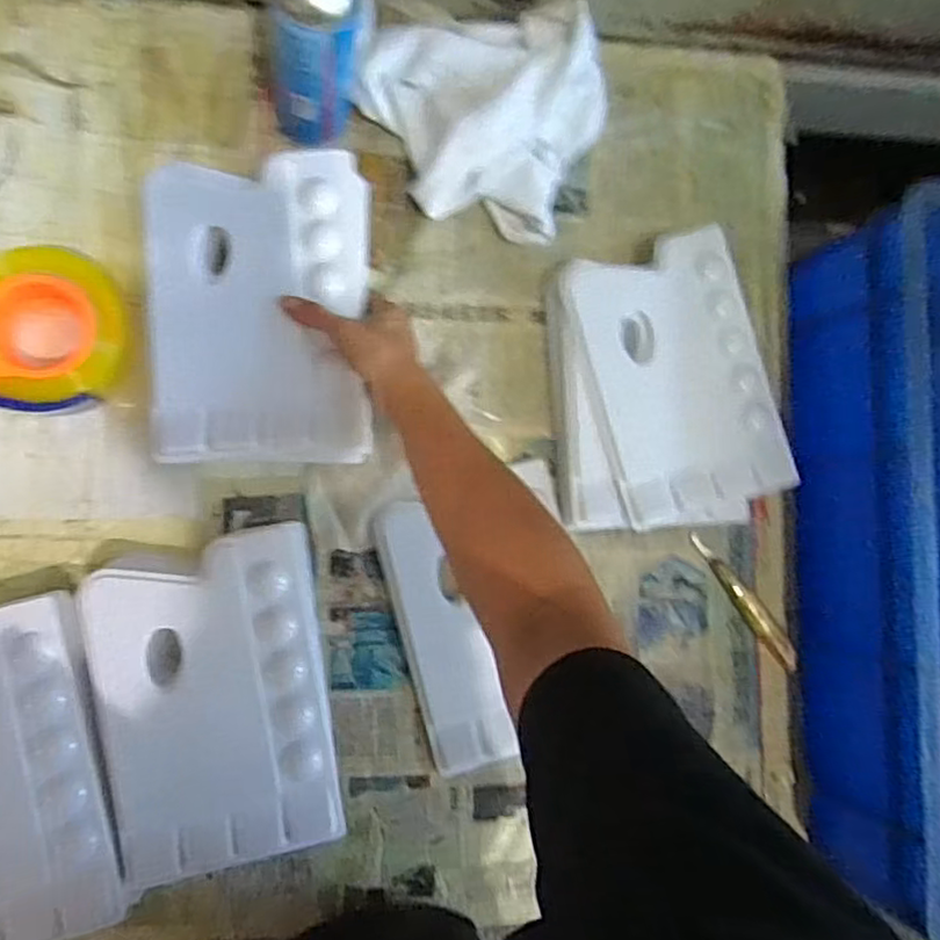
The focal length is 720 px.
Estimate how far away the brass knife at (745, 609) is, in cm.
65.7
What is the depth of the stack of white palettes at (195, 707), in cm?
56.7
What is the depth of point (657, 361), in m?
0.620
